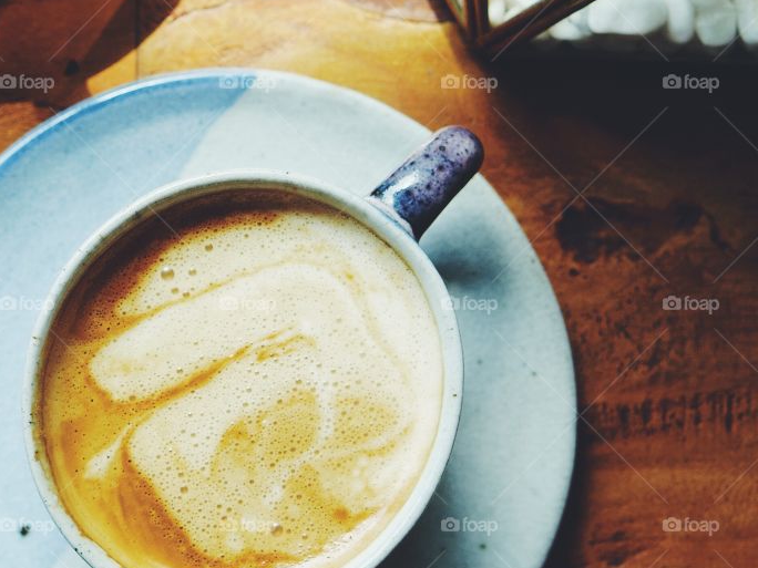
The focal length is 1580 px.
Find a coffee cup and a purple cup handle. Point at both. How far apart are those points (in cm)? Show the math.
Coffee cup: at (249, 385), depth ≈ 32.2 cm
Purple cup handle: at (431, 177), depth ≈ 31.1 cm
Offset across the image ≈ 5.5 cm
Depth offset = 32.2 − 31.1 = 1.1 cm
Straight-line distance = √(offset across the image² + depth offset²) = √(5.5² + 1.1²) = 5.6 cm
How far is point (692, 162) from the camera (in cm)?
37.3
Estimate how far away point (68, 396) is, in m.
0.321
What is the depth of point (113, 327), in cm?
32.4
